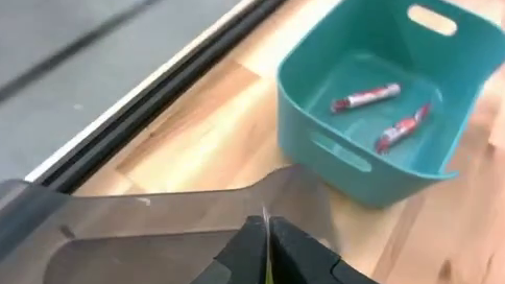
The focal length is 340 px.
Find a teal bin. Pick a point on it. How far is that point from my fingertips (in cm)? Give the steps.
Where the fingertips would meet: at (268, 230), depth ≈ 11.0 cm
Teal bin: at (328, 151), depth ≈ 24.6 cm
Ahead = object depth - fingertip depth = 24.6 - 11.0 = 13.6 cm
Right of the fingertips ≈ 5.7 cm
Down from the fingertips ≈ -3.3 cm
Total distance = √(ahead² + right² + down²) = √(13.6² + 5.7² + (-3.3)²) = 15.1 cm
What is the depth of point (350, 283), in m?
0.064
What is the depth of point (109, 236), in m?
0.253
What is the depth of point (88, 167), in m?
0.272
